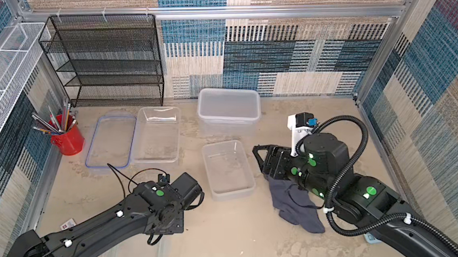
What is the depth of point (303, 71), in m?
1.181
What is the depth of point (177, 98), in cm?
126.2
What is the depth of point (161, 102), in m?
1.107
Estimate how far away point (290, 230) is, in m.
0.894
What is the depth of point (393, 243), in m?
0.478
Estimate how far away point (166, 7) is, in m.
0.960
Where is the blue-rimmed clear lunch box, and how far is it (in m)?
(156, 132), 1.134 m
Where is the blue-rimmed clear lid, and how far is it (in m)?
(112, 141), 1.114 m
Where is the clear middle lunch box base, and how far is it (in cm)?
(230, 174), 101.3 cm
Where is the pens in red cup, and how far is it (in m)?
(67, 118), 1.032 m
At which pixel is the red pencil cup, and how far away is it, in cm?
(70, 143), 103.0 cm
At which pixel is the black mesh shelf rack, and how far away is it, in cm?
(100, 59), 111.2 cm
